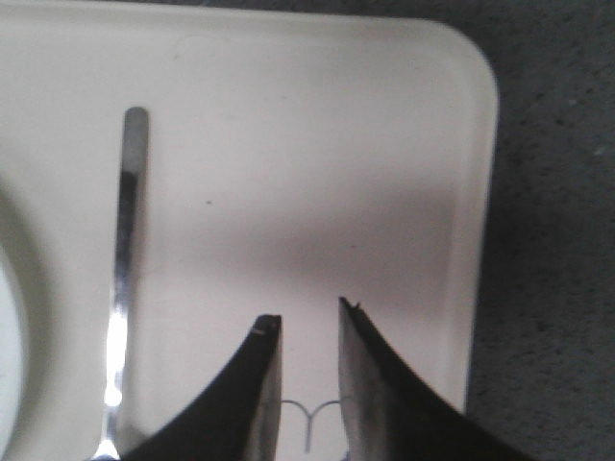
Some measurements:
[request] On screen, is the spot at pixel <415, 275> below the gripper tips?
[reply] No
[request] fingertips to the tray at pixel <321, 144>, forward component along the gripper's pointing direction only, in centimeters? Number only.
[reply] 9.9
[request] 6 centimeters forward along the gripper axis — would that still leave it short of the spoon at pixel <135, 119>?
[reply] Yes
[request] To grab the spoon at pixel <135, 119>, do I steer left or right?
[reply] left
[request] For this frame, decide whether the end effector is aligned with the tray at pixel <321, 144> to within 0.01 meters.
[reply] No
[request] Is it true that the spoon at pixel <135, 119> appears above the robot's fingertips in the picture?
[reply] Yes
